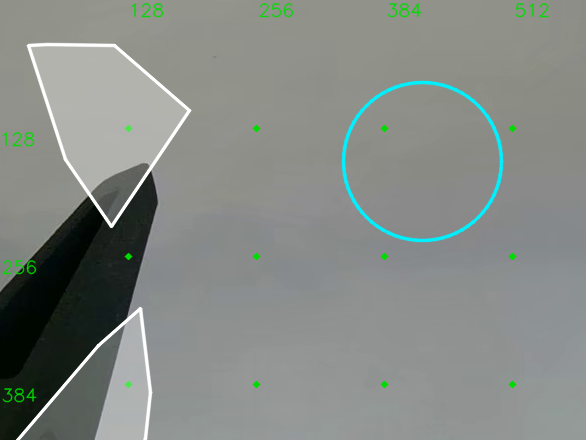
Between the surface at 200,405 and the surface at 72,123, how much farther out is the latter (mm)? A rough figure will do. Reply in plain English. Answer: The surface at 72,123 is 160 mm farther back.
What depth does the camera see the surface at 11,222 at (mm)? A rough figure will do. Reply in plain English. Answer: Around 433 mm.
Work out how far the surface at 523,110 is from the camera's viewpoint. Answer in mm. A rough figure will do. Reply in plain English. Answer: I'd say 488 mm.
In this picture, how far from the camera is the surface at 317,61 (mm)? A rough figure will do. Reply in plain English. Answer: It's 543 mm away.
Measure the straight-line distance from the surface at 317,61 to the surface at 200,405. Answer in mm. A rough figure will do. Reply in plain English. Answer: I'd say 319 mm.
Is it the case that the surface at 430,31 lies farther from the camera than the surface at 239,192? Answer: Yes.
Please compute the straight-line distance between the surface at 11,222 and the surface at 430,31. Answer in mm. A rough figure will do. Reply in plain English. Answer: That's roughly 382 mm.
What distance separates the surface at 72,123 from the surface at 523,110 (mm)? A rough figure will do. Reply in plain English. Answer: Close to 354 mm.
